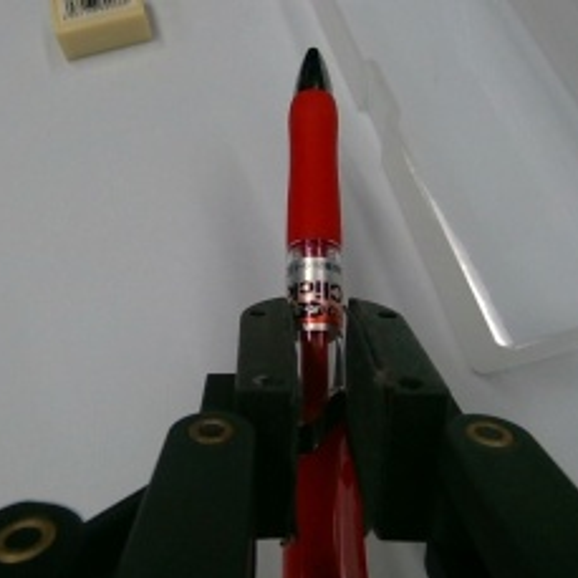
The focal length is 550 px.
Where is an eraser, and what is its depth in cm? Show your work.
Position in the image: (99, 26)
Edges: (56, 30), (150, 30)
Span in pixels = 150 - 56 = 94 px
Physical span ≈ 3.2 cm
Depth = focal length · physical span / span in pixels = 550 · 3.2 / 94 = 18.7 cm
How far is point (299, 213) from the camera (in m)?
0.095
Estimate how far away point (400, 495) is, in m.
0.069
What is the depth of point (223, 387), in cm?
8.1
